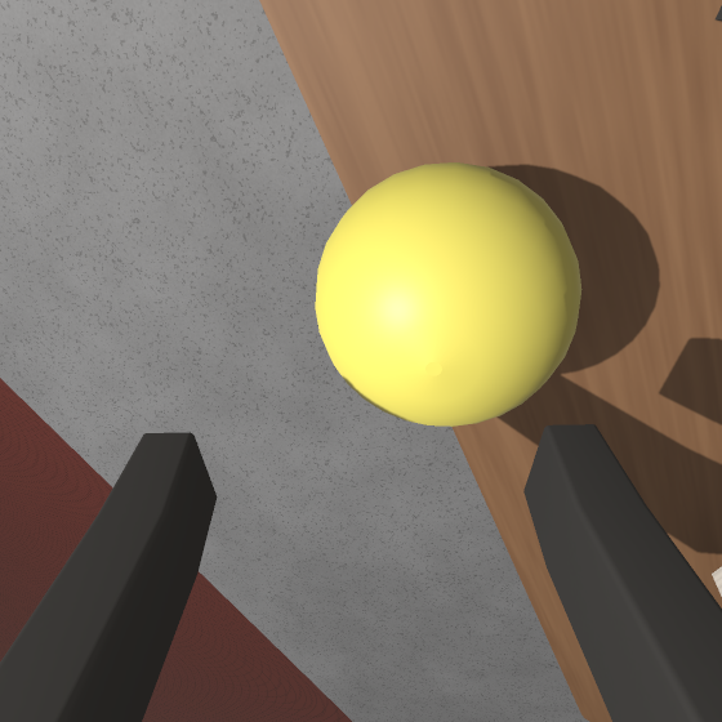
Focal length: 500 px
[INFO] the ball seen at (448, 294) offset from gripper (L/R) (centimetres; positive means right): +1.6
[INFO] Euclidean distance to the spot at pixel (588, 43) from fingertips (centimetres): 11.6
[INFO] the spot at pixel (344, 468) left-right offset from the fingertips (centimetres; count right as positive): -0.8
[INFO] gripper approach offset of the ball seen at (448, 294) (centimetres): 2.0
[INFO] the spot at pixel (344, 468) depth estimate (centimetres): 22.0
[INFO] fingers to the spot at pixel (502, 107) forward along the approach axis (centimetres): 8.3
